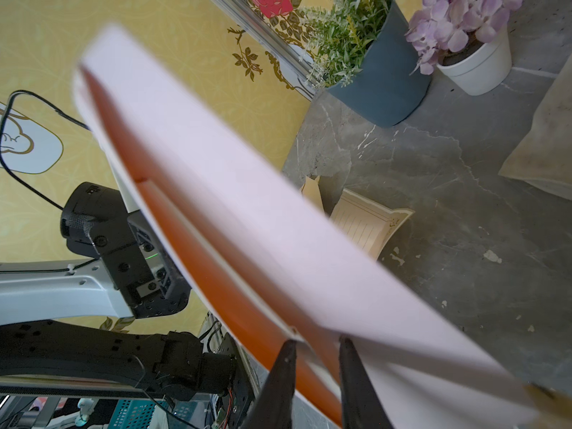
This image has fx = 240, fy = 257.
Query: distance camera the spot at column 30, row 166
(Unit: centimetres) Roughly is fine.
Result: Looks like 58 cm.
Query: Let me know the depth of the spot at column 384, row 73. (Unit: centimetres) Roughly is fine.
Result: Roughly 31 cm.
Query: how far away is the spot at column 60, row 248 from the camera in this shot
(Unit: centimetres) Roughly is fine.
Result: It's 63 cm away.
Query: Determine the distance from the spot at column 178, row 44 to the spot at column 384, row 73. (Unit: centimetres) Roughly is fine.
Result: roughly 58 cm
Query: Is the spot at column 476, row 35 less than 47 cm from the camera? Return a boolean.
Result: True
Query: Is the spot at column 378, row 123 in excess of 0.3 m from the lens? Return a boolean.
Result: True
